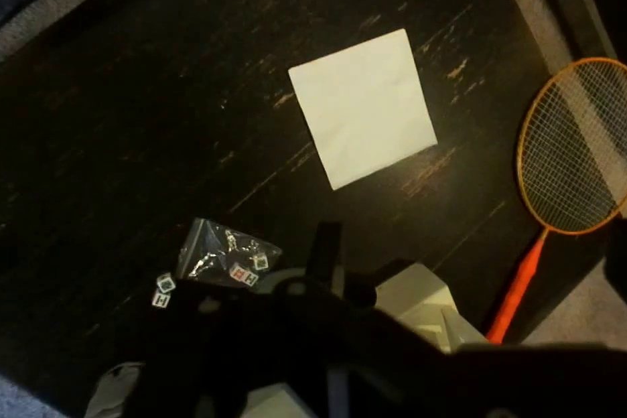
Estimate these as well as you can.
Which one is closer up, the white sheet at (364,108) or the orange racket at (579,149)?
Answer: the white sheet
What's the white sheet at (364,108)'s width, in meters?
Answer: 0.168 m
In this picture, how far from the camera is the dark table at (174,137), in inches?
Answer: 22.8 in
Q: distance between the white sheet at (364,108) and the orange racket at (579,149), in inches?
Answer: 14.7 in
